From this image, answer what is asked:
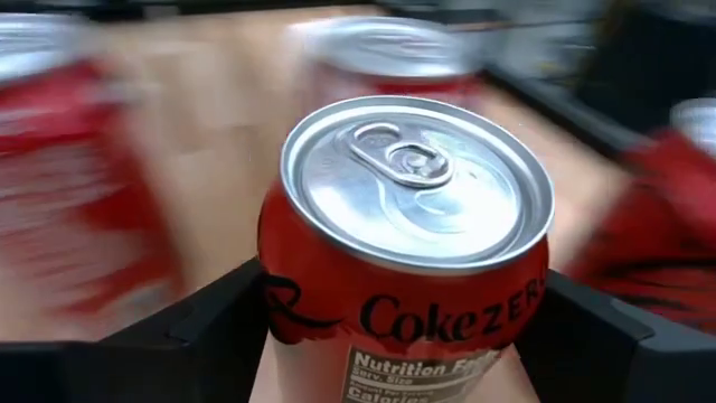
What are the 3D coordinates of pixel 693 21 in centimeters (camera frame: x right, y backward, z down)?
(152.5, -162.1, -81.6)

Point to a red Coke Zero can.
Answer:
(408, 258)

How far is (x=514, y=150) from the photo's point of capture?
80 millimetres

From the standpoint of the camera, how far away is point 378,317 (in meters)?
0.06

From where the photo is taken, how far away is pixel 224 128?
293 millimetres

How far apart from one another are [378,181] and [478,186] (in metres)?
0.02

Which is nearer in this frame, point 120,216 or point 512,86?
point 120,216

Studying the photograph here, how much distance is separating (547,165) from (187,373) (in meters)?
0.30

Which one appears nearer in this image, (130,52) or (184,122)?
(184,122)

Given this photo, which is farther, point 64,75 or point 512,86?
point 512,86

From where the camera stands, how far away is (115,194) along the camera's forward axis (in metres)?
0.12

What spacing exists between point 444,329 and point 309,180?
0.04 metres

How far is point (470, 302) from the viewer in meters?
0.06

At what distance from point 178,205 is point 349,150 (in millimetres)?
187

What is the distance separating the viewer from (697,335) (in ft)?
0.19

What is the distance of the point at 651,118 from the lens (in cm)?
190.1

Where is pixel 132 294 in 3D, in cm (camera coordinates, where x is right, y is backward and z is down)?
(-9.1, -14.7, 3.8)

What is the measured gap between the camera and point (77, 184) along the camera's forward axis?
0.11m
